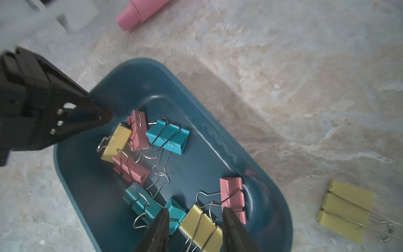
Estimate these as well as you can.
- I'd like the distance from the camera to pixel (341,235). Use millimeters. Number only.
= 145
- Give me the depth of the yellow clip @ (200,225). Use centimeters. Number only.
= 17.2
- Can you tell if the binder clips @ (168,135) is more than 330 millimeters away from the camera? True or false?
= false
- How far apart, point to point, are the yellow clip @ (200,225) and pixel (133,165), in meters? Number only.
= 0.118
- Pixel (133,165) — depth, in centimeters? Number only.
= 20.4
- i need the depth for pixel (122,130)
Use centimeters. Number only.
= 20.7
